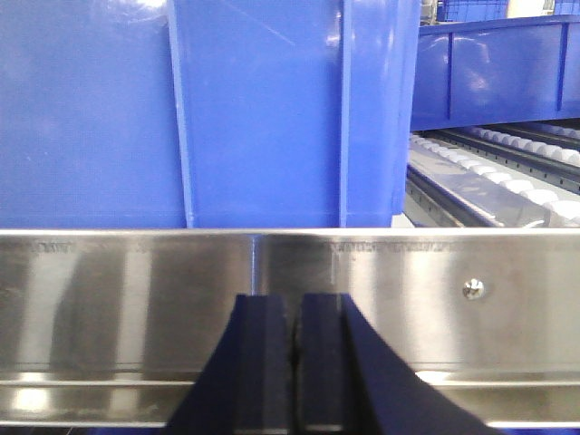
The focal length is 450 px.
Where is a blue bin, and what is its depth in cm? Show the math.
Pixel: (502, 70)
Edges: (491, 21), (499, 122)
Apparent size = sqrt((499 - 491)^2 + (122 - 21)^2) = 101 px
Actual size ≈ 16.4 cm
Depth = focal length * actual size / apparent size = 450 * 16.4 / 101 = 73.1 cm
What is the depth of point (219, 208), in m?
0.221
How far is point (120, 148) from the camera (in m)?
0.214
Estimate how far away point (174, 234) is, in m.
0.207
